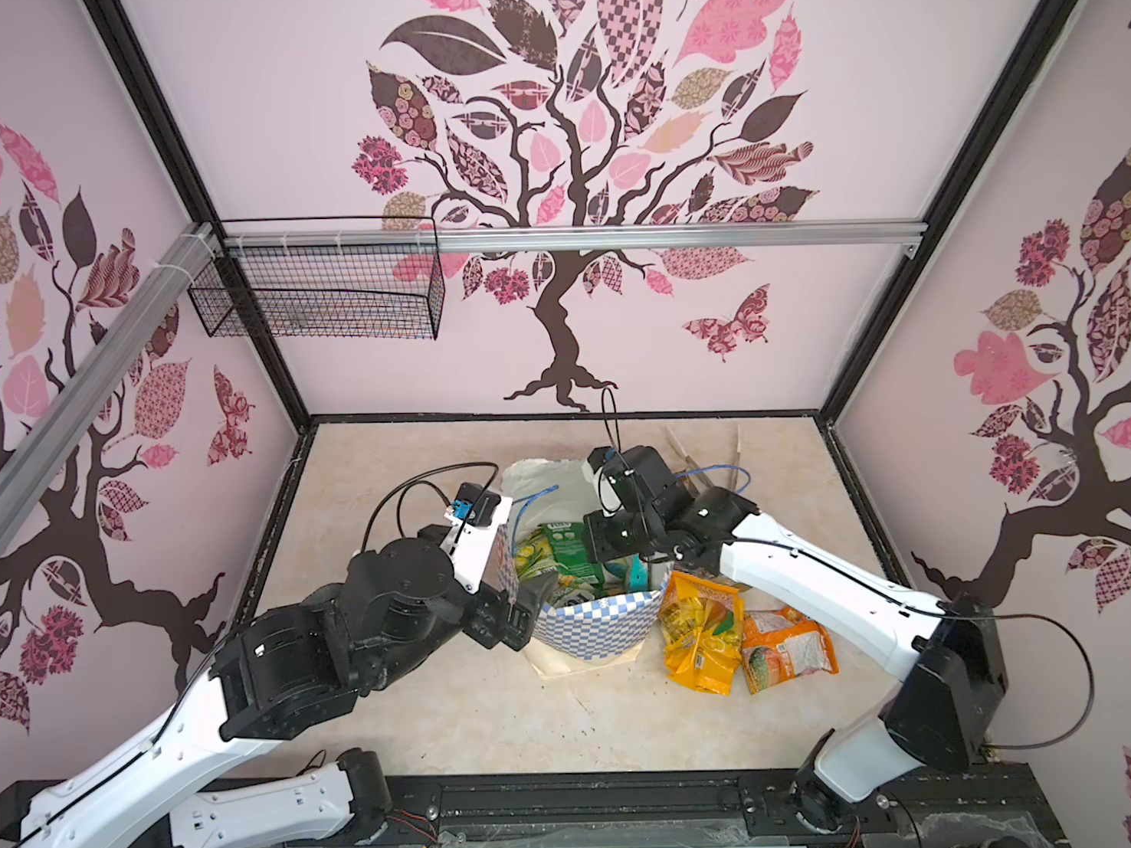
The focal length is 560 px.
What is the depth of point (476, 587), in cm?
49.8
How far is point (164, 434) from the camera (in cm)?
83.3
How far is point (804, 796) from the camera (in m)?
0.670
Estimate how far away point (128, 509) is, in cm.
76.4
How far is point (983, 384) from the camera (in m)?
0.847
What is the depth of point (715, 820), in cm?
75.3
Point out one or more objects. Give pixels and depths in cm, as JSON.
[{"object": "black wire mesh basket", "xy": [333, 273], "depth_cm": 95.7}, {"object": "black metal frame post", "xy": [157, 106], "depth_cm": 76.8}]
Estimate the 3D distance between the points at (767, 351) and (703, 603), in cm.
60.6
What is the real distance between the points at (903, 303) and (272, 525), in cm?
129.0
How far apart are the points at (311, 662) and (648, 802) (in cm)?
59.2
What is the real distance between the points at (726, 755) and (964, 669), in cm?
47.3
